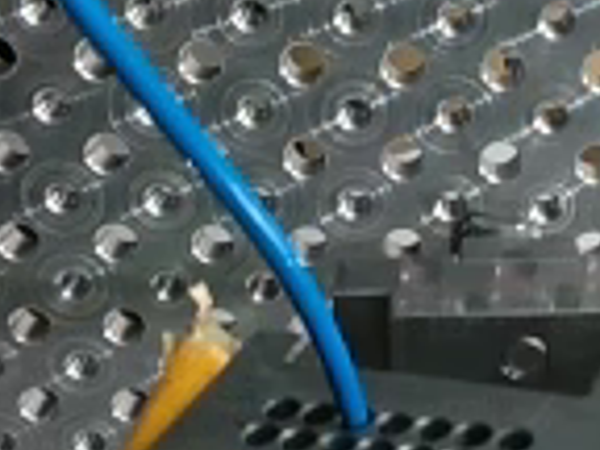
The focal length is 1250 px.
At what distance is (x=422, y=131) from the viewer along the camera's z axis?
254 millimetres

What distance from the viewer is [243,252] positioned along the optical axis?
0.270m

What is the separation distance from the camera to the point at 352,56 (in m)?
0.249

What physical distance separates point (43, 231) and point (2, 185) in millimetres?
13

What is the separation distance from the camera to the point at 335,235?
0.266 m

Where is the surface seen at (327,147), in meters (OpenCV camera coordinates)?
(0.006, -0.016, 0.258)

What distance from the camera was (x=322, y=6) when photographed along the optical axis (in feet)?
0.806

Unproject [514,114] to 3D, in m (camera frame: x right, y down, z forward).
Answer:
(0.043, -0.022, 0.250)

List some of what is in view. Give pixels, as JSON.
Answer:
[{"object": "blue cable", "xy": [102, 22]}, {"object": "connector", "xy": [418, 427]}]

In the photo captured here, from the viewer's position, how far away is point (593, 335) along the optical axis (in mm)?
141

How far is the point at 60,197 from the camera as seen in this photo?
27.0 cm

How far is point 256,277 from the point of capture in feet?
0.894

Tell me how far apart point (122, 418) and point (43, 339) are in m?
0.025
